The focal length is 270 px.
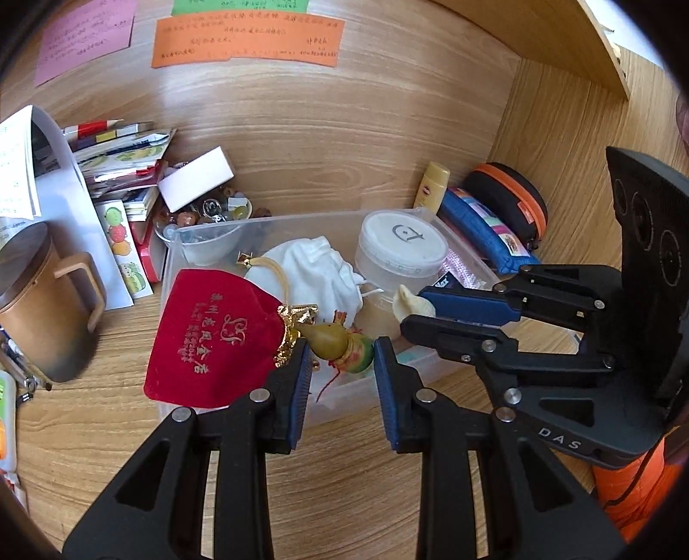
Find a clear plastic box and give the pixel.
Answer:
[207,232]

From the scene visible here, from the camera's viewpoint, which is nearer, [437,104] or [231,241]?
[231,241]

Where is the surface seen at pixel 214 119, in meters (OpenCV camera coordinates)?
(-0.145, -0.178, 0.231)

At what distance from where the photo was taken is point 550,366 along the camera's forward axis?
3.10 inches

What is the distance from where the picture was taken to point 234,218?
0.791 ft

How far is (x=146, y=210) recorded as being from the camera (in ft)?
0.571

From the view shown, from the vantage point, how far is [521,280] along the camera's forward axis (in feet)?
0.432

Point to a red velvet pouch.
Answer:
[215, 336]

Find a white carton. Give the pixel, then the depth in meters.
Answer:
(196, 180), 0.207 meters

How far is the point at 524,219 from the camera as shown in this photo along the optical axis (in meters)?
0.313

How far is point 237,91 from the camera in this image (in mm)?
219

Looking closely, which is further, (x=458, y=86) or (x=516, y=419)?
(x=458, y=86)

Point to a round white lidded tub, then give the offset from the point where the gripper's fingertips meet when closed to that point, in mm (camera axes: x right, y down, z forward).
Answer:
(400, 246), offset (38, -56, 41)

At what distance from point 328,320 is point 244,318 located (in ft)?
0.163

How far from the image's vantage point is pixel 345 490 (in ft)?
0.451

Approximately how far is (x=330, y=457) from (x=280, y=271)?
0.133 m

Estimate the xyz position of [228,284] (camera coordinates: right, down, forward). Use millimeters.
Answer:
(-63, 3, 134)

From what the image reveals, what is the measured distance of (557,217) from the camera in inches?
12.09

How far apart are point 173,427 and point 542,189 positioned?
0.495m

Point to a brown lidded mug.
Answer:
(39, 302)

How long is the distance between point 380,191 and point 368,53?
0.695 feet

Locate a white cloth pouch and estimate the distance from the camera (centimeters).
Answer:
(315, 268), 15.5 centimeters

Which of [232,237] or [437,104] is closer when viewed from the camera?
[232,237]
